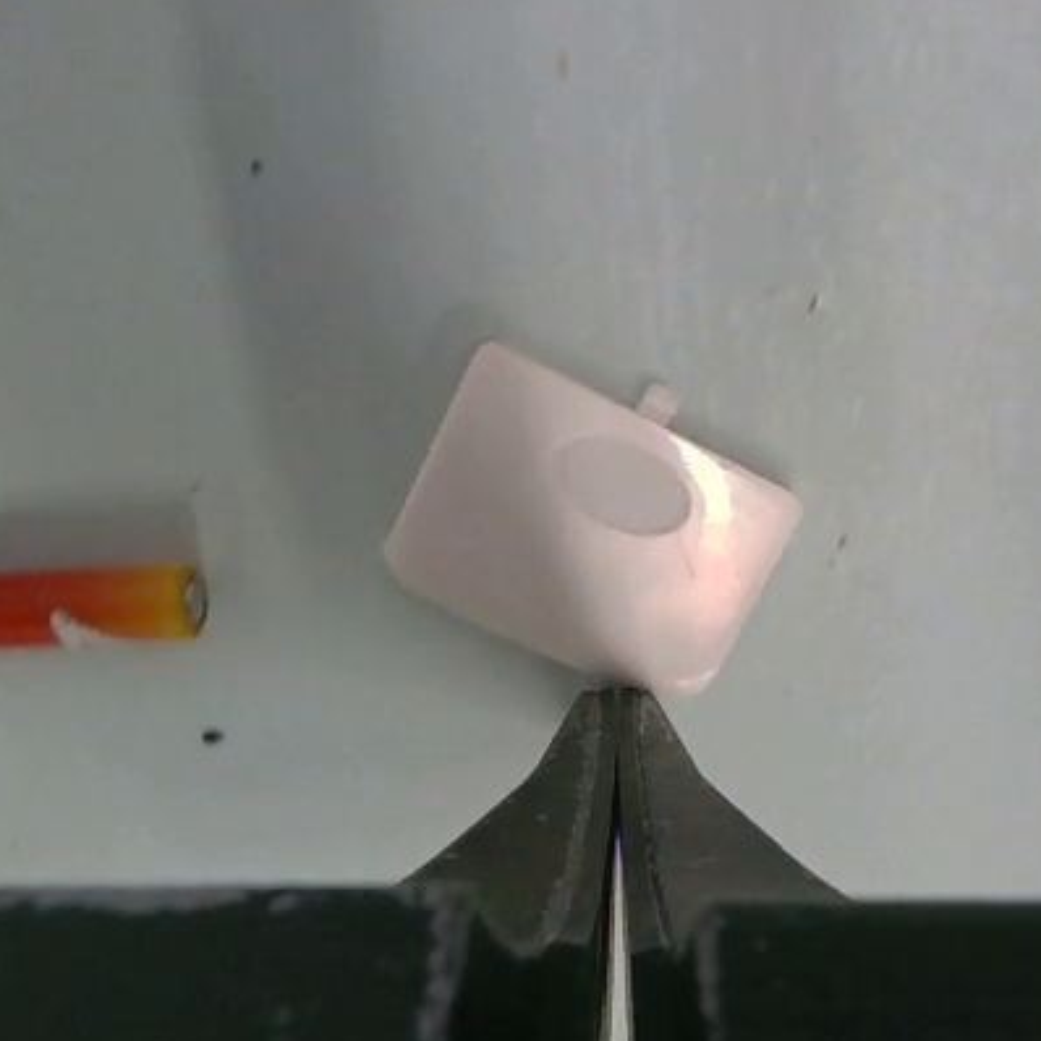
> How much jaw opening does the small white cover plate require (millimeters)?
50
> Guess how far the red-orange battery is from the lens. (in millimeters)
130
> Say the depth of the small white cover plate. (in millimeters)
140
